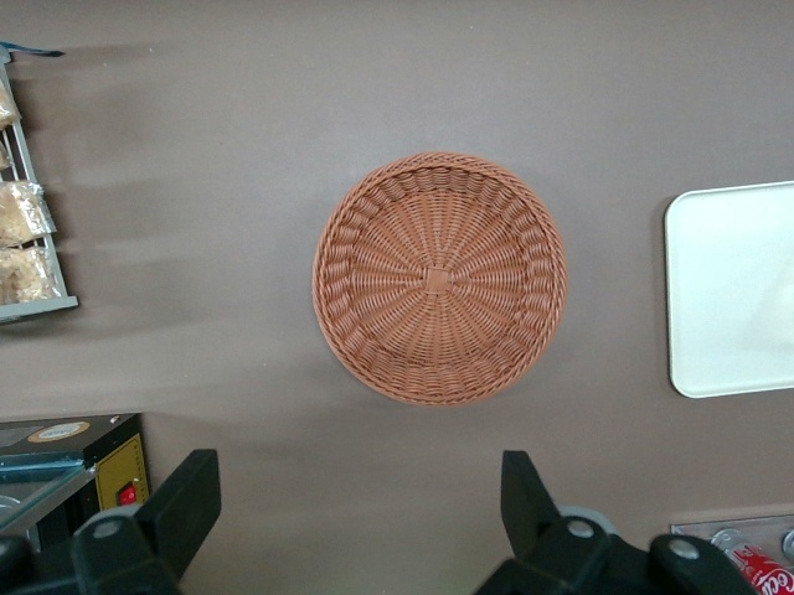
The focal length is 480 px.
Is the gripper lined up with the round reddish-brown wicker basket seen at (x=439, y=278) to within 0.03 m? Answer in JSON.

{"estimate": false}

